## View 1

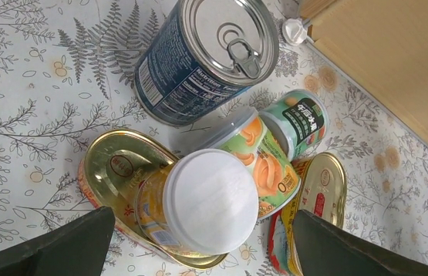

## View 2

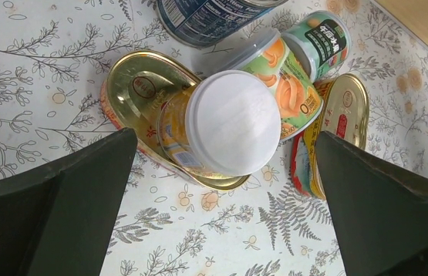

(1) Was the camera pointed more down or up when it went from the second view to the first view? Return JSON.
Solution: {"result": "up"}
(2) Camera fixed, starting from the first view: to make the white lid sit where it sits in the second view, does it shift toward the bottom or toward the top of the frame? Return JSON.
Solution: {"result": "toward the top"}
